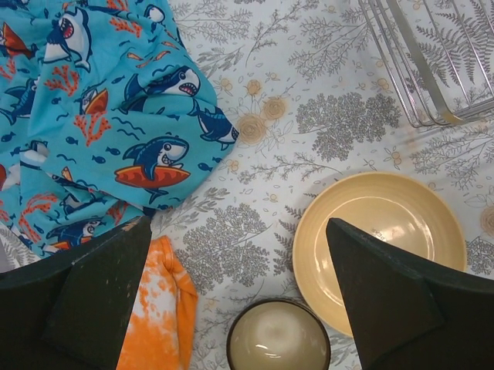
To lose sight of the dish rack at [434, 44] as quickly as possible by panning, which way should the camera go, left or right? left
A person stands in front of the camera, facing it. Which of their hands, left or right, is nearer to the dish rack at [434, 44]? left
